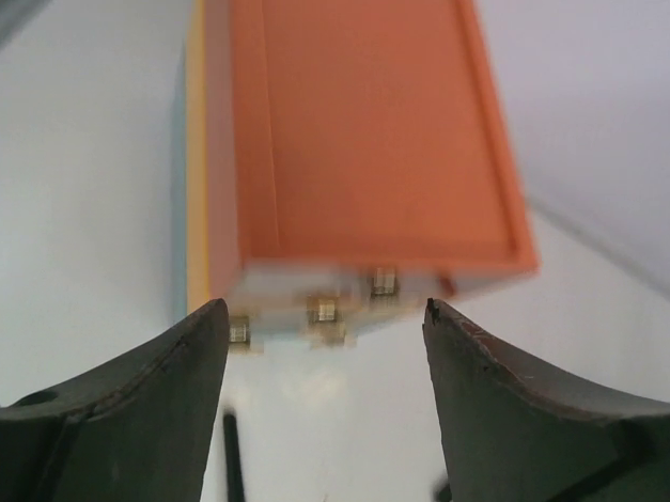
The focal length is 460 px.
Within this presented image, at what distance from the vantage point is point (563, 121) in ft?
1.64

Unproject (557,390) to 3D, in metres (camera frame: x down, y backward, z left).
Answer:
(0.023, -0.075, -0.036)

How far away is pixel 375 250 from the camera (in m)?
0.21

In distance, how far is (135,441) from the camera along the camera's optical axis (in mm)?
77

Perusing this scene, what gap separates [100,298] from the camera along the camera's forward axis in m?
0.35

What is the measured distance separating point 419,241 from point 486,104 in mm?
109

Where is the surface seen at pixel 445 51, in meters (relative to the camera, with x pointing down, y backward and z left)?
(-0.123, -0.284, -0.068)

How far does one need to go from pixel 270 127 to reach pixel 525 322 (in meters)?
0.43

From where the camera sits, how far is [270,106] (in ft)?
0.69

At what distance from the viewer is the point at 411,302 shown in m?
0.27

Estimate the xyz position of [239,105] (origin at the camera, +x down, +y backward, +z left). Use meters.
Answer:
(-0.065, -0.204, 0.042)

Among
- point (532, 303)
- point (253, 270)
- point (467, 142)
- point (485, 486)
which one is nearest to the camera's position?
point (485, 486)

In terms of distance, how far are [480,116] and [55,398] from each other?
0.853 ft

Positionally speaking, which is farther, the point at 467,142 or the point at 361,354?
the point at 361,354

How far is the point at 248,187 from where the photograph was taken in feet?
0.63

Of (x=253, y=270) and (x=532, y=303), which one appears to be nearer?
(x=253, y=270)

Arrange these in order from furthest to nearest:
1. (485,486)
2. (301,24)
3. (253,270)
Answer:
(301,24) > (253,270) > (485,486)

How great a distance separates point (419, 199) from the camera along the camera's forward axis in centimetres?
23.0

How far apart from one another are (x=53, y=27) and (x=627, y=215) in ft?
2.21

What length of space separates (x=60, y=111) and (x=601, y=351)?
2.115ft

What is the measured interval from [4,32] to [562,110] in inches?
21.04

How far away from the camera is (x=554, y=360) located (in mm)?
535

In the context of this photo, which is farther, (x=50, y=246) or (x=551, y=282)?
(x=551, y=282)
